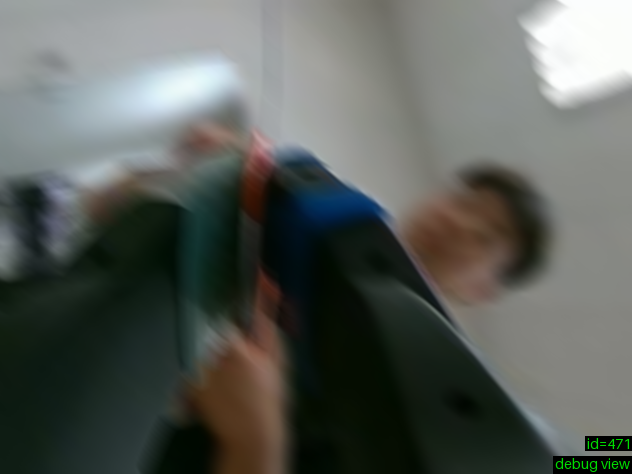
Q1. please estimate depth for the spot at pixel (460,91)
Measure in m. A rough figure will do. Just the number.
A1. 2.3

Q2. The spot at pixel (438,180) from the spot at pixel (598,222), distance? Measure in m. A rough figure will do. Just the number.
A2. 0.8

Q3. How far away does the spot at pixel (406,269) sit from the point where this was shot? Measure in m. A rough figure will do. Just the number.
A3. 0.1

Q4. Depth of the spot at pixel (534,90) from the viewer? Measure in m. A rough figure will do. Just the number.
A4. 2.0

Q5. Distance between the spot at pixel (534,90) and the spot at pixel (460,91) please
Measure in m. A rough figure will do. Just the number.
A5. 0.4

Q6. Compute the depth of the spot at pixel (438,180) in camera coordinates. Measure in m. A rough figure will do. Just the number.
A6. 2.6

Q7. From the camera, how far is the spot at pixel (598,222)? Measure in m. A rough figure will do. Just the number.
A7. 1.9

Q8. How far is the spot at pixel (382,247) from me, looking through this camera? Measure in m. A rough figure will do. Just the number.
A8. 0.1

